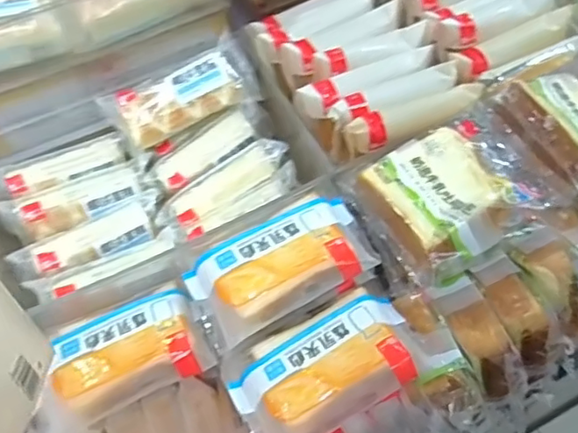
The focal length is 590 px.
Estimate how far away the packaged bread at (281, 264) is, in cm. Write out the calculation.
Endpoints: (195, 304), (355, 220)
Actual span ≈ 14.4 cm
Span in the image = √((355 - 195)² + (304 - 220)²) = 181 px
Distance from the camera = focal length × actual span / span in the image = 590 × 14.4 / 181 = 46.9 cm
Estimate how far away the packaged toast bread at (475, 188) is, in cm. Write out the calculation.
Endpoints: (400, 263), (543, 170)
Actual span ≈ 14.2 cm
Span in the image = √((543 - 400)² + (263 - 170)²) = 171 px
Distance from the camera = focal length × actual span / span in the image = 590 × 14.2 / 171 = 49.0 cm
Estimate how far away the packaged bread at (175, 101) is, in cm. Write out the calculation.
Endpoints: (117, 126), (245, 63)
Actual span ≈ 13.9 cm
Span in the image = √((245 - 117)² + (126 - 63)²) = 143 px
Distance from the camera = focal length × actual span / span in the image = 590 × 13.9 / 143 = 57.3 cm
